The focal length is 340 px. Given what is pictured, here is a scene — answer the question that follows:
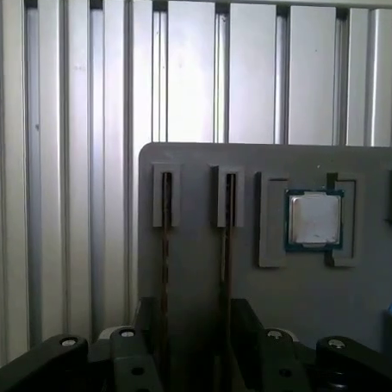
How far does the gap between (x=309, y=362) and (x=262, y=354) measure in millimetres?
23

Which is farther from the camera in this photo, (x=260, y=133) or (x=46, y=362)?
(x=260, y=133)

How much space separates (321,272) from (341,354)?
12.5 cm

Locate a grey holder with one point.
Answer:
(194, 168)

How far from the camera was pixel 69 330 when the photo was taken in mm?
212

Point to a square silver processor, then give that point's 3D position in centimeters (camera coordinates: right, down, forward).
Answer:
[315,220], at (7.1, 1.5, 20.9)

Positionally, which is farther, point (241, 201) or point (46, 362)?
point (241, 201)

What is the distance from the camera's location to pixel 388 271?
22.8cm

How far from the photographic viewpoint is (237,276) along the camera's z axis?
0.215 meters

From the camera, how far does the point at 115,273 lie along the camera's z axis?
0.214 m

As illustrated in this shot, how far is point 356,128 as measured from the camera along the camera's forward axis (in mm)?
231

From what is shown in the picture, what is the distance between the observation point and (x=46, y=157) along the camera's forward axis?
0.206 metres

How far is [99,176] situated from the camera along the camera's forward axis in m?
0.211

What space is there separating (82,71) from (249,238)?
14.7 cm

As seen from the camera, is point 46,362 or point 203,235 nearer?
point 46,362

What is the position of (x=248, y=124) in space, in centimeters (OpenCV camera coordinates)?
(3.3, -4.5, 22.1)

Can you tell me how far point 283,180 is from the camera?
210 mm

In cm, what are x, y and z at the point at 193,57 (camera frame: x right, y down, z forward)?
(-0.2, -8.7, 21.6)

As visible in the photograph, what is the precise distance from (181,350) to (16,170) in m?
0.153
